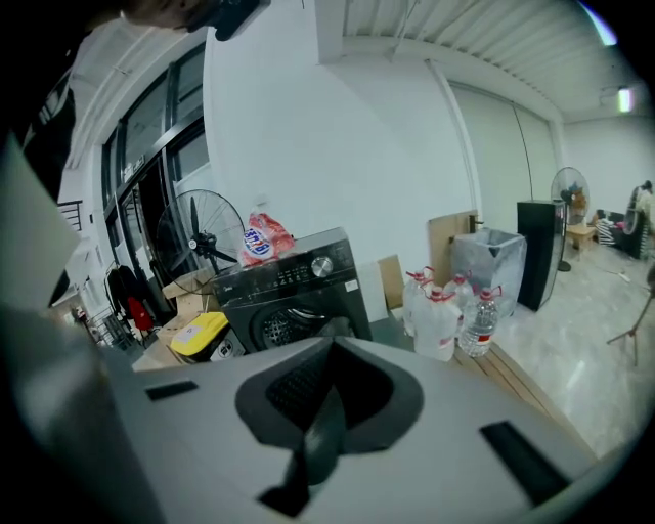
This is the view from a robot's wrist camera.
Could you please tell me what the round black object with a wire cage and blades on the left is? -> A fan
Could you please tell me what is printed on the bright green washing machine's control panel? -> The washing machine is actually dark grey or black, not bright green.
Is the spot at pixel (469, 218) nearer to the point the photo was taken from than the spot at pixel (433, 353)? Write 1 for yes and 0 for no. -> 0
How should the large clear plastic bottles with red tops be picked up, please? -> By their handles, keeping them upright
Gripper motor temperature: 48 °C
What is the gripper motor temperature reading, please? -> 48 °C
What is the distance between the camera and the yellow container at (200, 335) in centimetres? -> The distance from the camera to the yellow container at (200, 335) comes out to 69.3 cm.
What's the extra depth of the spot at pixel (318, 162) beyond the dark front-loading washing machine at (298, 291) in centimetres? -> Relative to the dark front-loading washing machine at (298, 291), the spot at pixel (318, 162) is further back by 57.1 cm.
